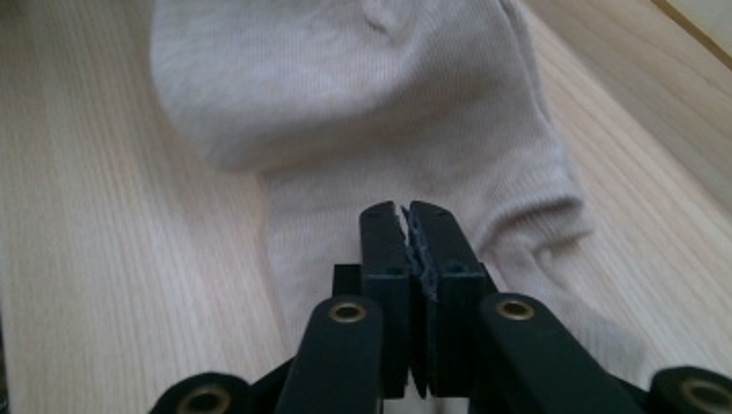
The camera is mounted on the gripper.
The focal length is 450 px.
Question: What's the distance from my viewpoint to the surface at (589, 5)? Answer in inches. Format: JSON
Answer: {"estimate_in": 6.7}

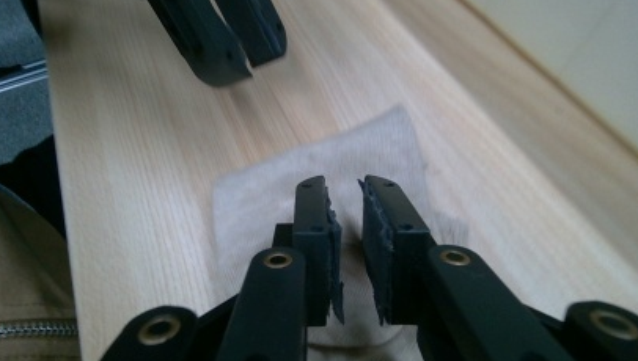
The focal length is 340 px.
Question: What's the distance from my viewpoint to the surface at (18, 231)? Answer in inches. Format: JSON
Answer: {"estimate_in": 7.9}

